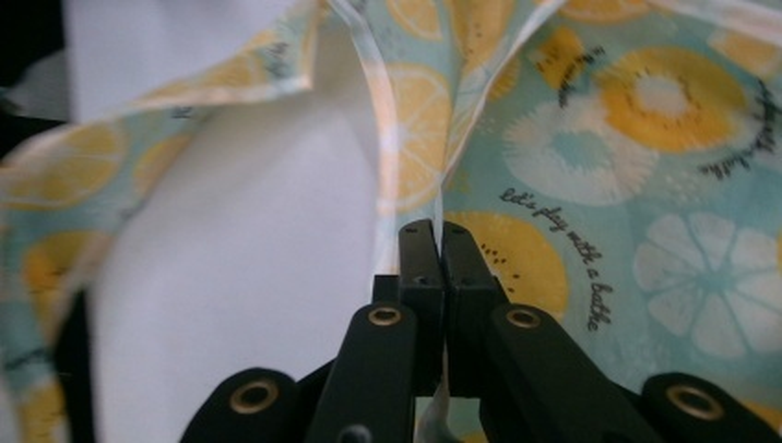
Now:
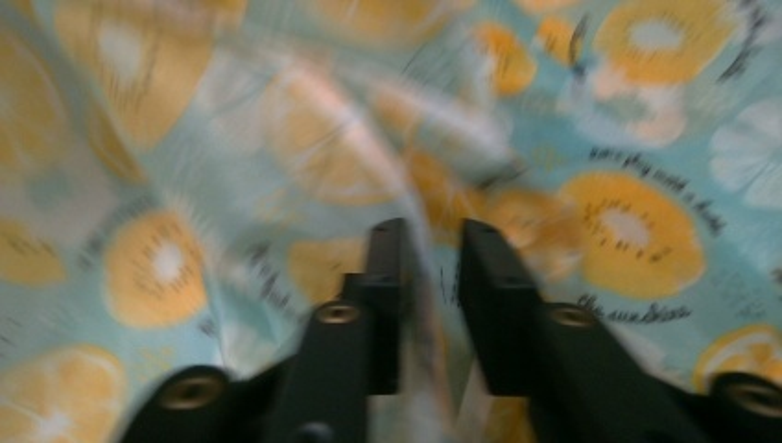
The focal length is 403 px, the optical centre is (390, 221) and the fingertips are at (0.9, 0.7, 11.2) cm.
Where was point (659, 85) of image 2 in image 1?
out of view
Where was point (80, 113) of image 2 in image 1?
out of view
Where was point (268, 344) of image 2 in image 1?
[757, 253]
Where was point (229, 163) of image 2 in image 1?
[709, 28]
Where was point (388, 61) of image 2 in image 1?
out of view
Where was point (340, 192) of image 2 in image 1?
out of view
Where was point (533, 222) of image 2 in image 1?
out of view
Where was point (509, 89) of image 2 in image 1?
out of view
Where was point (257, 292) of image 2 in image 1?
[719, 196]
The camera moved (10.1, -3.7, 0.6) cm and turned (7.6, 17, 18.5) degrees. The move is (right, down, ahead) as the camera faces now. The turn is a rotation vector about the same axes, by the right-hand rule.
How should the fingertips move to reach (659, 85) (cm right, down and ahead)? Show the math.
In image 1: out of view, so can't triangulate
Depth ≈ 16.9 cm
Right of the camera = (x − centre x) × depth ÷ focal length = (659 − 390) × 16.9 ÷ 403 = 11.3 cm
Down from the camera = (y − centre y) × depth ÷ focal length = (85 − 221) × 16.9 ÷ 403 = -5.7 cm
From the fingertips = (right, down, depth) − fingertips = (11.3, -5.7, 16.9) − (0.9, 0.7, 11.2) = (10.4, -6.4, 5.7) cm
Would the fingertips close on that exact spot? no
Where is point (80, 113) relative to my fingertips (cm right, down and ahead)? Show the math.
In image 1: out of view, so can't triangulate
Depth ≈ 16.2 cm
Right of the camera ≈ -12.6 cm
Down from the camera ≈ -4.4 cm
From the fingertips = (right, down, depth) − fingertips = (-12.6, -4.4, 16.2) − (0.9, 0.7, 11.2) = (-13.5, -5.1, 5.0) cm
Would the fingertips close on that exact spot? no
